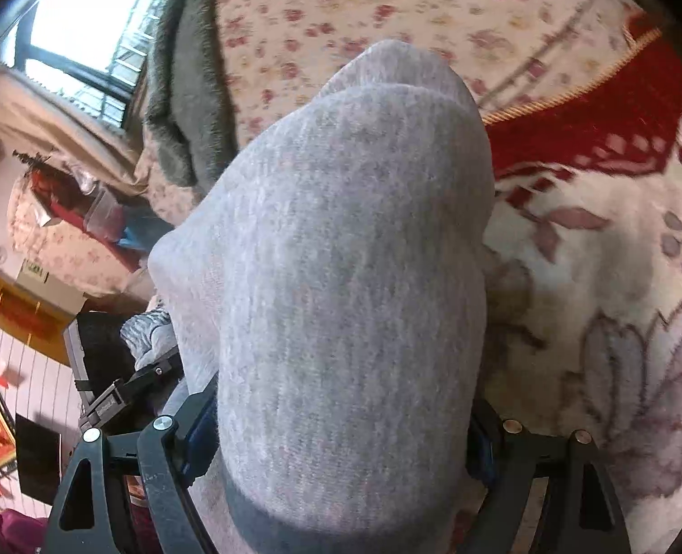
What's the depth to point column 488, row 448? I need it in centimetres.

6.2 centimetres

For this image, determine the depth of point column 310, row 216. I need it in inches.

2.6 inches

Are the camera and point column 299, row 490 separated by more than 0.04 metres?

yep

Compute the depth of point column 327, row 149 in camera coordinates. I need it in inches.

2.7 inches

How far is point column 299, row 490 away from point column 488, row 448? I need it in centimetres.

5.5 centimetres

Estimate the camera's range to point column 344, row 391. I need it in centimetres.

5.9 centimetres

